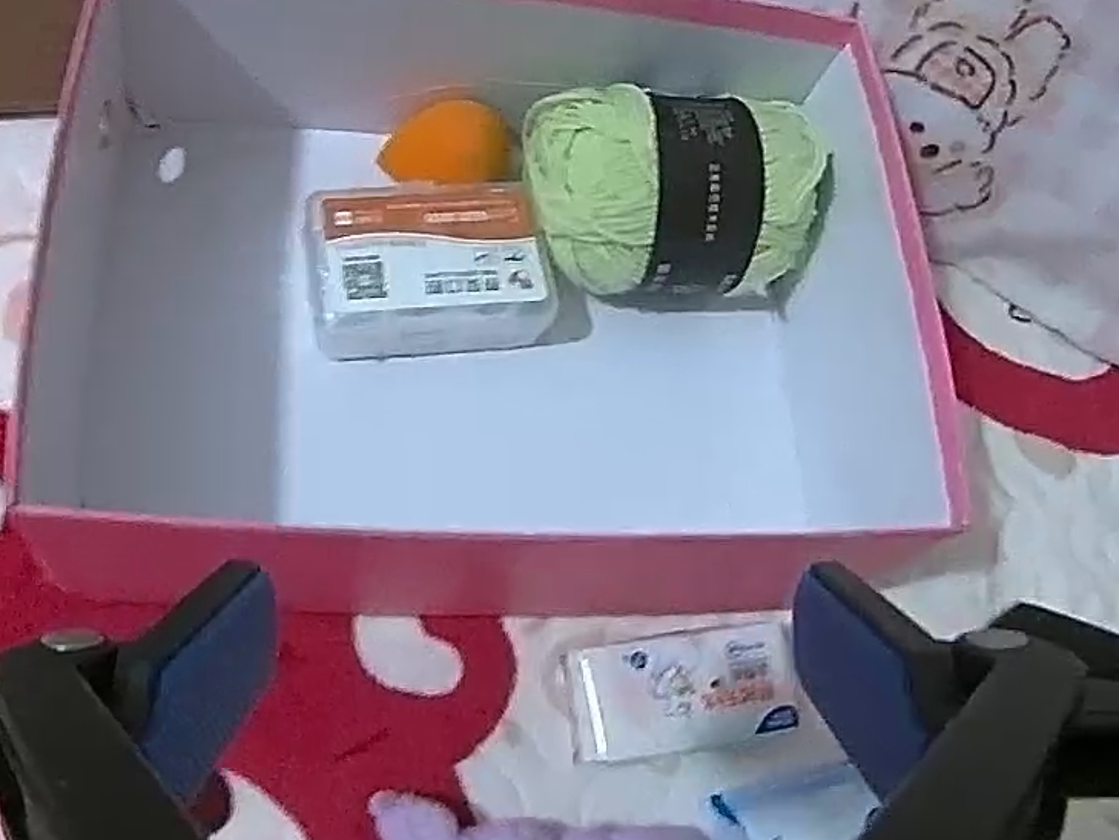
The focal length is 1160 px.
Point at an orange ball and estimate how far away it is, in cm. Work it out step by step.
Position in the image: (452, 140)
Opposite edges: (387, 139), (511, 139)
Apparent size = 511 − 387 = 124 px
True size ≈ 4.8 cm
Distance from the camera = focal length × true size / apparent size = 1160 × 4.8 / 124 = 44.9 cm
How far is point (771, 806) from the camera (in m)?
0.363
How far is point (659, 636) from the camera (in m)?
0.388
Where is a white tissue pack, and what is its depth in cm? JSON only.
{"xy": [685, 688], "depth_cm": 37.7}
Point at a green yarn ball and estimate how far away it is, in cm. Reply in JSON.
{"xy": [670, 192], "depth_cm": 41.0}
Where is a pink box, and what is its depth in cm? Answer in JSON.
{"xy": [495, 556], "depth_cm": 32.4}
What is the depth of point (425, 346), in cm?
41.9
